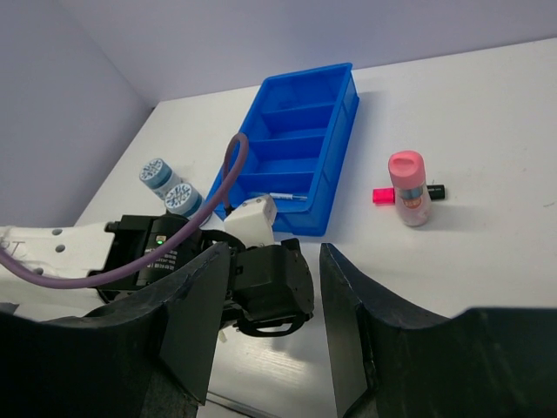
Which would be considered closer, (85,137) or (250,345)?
(250,345)

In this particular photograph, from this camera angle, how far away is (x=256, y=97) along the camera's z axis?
27.84 inches

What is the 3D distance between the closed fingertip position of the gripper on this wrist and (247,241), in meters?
0.189

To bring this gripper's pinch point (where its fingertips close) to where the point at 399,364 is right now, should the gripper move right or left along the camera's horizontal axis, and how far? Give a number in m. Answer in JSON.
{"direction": "right", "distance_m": 0.023}

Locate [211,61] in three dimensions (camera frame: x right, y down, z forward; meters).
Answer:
(-0.196, -0.378, 0.885)

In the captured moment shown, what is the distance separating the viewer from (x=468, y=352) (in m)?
0.033

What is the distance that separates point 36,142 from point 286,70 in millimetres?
636

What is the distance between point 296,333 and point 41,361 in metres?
0.462

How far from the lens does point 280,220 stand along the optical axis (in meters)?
0.543

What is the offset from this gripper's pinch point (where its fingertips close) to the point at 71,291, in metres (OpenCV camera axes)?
(-0.150, 0.043, 0.097)

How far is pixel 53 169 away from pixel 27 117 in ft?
0.434

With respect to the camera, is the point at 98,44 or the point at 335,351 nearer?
the point at 335,351

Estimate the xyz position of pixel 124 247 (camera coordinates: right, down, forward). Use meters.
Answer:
(-0.126, 0.032, 0.266)

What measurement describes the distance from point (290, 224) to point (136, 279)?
0.323 m

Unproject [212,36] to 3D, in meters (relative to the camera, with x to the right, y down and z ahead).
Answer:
(-0.177, -0.411, 0.819)

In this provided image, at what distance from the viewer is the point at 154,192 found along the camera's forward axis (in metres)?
0.754

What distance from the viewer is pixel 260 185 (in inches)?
24.85

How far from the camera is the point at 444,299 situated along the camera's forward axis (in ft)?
1.397

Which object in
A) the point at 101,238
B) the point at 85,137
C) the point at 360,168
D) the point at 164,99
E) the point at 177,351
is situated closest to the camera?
the point at 177,351

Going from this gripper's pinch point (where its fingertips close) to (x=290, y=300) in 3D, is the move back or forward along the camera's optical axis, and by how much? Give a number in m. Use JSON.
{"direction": "forward", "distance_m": 0.126}

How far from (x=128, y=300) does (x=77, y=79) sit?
1043 millimetres

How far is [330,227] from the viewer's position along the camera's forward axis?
0.556 metres

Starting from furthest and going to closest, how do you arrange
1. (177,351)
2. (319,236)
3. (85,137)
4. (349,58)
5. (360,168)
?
(85,137) > (349,58) > (360,168) > (319,236) > (177,351)

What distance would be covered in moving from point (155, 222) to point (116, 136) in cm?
86.5

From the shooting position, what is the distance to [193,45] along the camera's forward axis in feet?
2.824

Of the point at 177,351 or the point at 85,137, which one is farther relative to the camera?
the point at 85,137

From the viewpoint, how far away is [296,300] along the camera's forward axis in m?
0.274
